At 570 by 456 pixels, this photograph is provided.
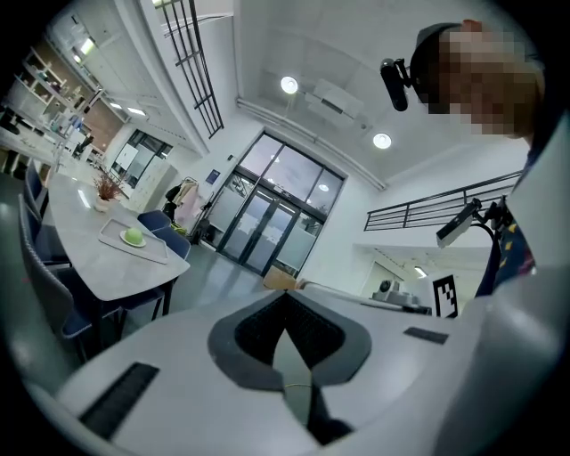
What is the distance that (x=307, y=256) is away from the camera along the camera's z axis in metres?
4.191

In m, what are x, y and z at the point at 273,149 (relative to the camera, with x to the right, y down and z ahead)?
(-0.339, -2.750, 4.415)

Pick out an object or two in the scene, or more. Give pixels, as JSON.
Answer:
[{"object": "vegetable", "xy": [134, 237]}]

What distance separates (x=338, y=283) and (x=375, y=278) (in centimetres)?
170.1

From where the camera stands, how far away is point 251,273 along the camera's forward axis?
382.0 centimetres

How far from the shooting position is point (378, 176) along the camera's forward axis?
4.192 meters

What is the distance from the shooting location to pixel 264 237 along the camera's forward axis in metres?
4.153

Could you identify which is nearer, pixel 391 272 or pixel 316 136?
pixel 316 136

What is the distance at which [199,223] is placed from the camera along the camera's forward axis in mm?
3358

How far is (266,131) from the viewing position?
4.330 m

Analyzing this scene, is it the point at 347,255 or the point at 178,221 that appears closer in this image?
the point at 178,221

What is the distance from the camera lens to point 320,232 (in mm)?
4317

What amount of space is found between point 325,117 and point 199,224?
491.6cm

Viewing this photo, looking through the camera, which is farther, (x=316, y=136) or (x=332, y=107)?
(x=316, y=136)

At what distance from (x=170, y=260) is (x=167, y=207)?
3.399m

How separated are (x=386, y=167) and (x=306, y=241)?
4015mm

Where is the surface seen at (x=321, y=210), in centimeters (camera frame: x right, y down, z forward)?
(127.0, -54.0, 446.1)

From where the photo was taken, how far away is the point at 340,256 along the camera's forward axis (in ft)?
13.835
